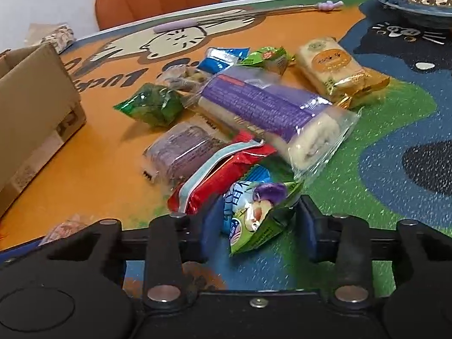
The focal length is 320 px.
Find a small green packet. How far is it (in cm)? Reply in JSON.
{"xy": [157, 106], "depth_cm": 25.3}
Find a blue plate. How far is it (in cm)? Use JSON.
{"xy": [426, 16], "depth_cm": 29.0}
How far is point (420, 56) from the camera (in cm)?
26.7
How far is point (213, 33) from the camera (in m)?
0.435
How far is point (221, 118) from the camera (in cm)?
23.1
